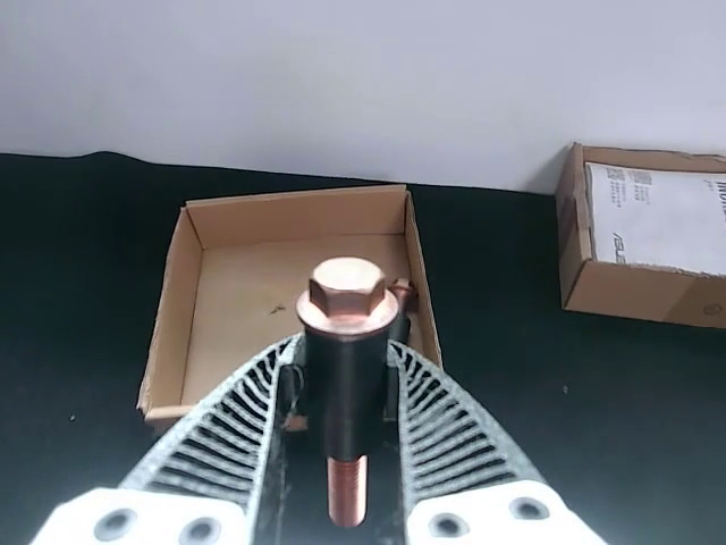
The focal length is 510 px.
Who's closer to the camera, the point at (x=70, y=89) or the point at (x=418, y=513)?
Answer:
The point at (x=418, y=513)
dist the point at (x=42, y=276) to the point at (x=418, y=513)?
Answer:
41.5 centimeters
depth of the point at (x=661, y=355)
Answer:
31.9 centimeters
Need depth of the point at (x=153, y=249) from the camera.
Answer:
41.3 centimeters
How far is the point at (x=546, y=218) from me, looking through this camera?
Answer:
40.2 centimeters
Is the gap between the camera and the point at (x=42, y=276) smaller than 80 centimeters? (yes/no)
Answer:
Yes
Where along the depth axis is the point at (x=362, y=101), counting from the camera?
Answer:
39.0 centimeters
